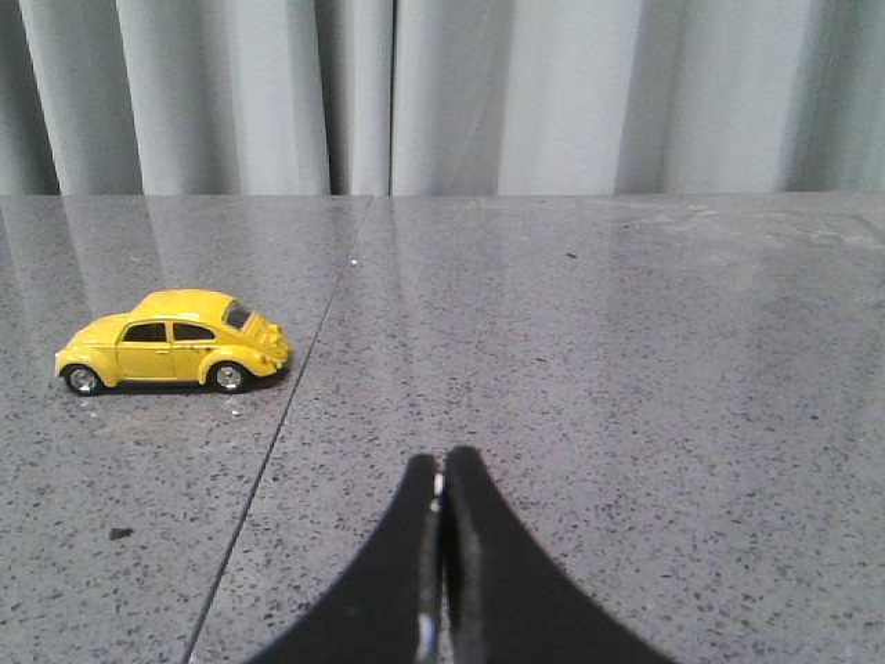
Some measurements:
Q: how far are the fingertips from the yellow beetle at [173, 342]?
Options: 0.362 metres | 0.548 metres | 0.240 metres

0.240 metres

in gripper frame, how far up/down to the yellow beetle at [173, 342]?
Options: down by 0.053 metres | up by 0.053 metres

down by 0.053 metres

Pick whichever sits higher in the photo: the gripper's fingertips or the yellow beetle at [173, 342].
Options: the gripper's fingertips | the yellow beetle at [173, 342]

the yellow beetle at [173, 342]

